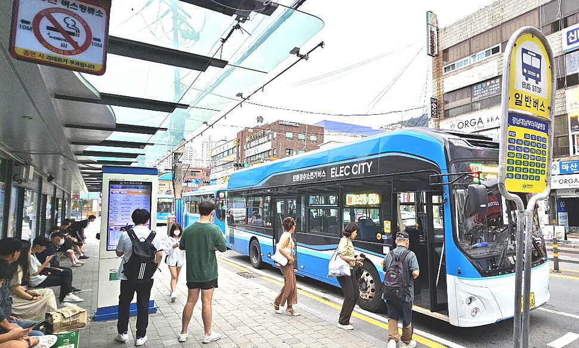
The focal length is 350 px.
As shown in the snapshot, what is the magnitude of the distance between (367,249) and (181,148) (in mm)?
16061

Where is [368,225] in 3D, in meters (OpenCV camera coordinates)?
(1.50, 0.98, 6.60)

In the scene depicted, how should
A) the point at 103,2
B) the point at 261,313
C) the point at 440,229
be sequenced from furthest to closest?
the point at 261,313 → the point at 440,229 → the point at 103,2

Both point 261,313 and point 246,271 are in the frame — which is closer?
point 261,313

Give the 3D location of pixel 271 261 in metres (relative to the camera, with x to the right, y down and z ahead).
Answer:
(-0.53, 2.55, 10.19)

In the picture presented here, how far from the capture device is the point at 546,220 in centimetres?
2122

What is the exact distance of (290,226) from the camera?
5.93 metres

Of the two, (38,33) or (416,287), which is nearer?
(38,33)

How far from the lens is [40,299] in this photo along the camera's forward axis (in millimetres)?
4648

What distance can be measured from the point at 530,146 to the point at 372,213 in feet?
12.8

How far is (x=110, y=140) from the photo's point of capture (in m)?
9.44

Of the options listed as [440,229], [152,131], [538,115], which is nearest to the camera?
[538,115]

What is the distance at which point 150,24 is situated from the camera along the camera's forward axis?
393 centimetres

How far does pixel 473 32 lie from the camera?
1011 inches

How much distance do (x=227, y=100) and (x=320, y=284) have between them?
504cm

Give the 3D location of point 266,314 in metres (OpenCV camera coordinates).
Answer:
(-0.40, 2.45, 6.11)

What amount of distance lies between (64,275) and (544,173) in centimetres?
795

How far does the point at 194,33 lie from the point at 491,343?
19.2ft

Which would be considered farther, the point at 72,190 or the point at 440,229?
the point at 72,190

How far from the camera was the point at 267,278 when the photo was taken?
9391mm

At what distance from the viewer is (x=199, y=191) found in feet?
69.4

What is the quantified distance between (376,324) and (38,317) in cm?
490

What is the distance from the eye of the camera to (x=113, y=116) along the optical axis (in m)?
6.90
